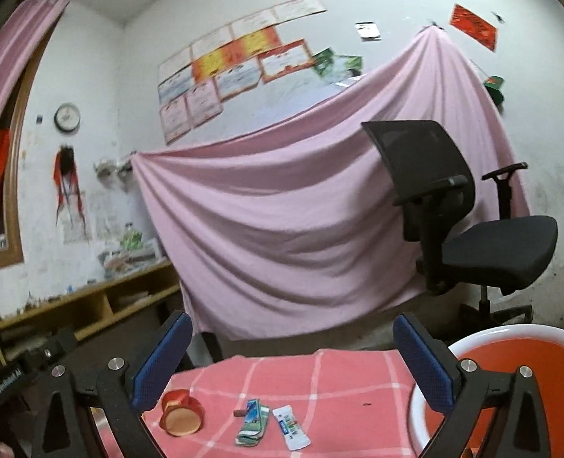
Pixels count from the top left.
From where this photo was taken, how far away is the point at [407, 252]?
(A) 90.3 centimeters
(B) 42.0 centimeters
(A)
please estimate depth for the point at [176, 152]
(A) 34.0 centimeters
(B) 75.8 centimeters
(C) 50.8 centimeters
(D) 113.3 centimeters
(D)
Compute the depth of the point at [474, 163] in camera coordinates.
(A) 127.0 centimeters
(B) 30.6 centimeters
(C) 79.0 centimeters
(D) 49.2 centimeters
(C)
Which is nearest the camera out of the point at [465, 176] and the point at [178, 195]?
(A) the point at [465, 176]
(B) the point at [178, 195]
(A)
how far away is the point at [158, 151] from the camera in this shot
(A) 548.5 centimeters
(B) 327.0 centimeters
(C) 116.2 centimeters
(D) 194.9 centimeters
(C)
